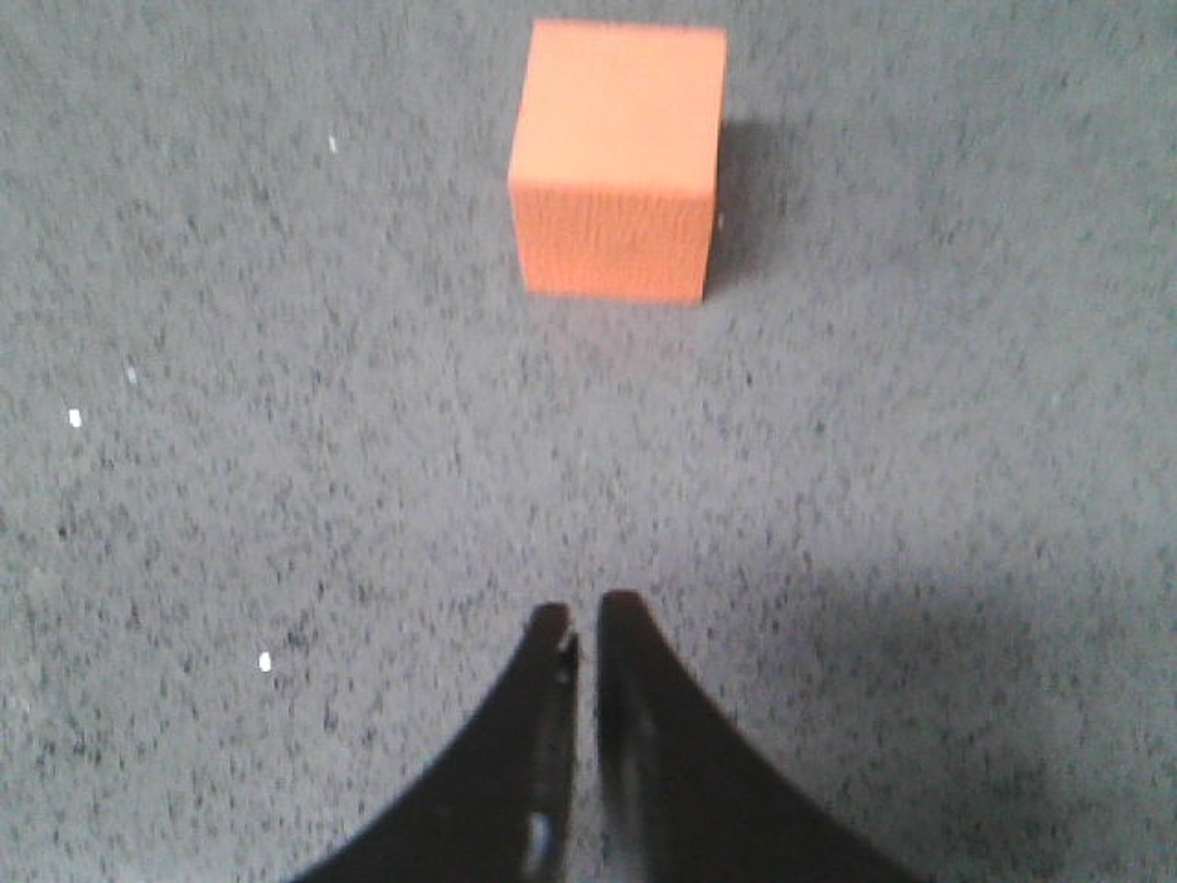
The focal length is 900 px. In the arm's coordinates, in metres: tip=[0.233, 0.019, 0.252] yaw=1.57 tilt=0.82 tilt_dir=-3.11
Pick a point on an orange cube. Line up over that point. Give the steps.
Orange cube: at (611, 179)
Spot straight below the gripper: (626, 775)
Error right in the image ≈ 0.003 m
Error up in the image ≈ 0.150 m
Image right, in the arm's axes = (cos(yaw), sin(yaw)) = (cos(1.57), sin(1.57)) = (0.001, 1.000)
Image up, in the arm's axes = (-sin(yaw), cos(yaw)) = (-1.000, 0.001)
Move = error right × image right + error up × image up = 0.003 × (0.001, 1.000) + 0.150 × (-1.000, 0.001) = (-0.150, 0.003) m
Target = tip + move = (0.233, 0.019) + (-0.150, 0.003) = (0.083, 0.022) m
Length of the move = √((-0.150)² + 0.003²) = 0.150 m
Lined up to begin with (within 0.02 m)? 0.150 ≥ 0.02, so no
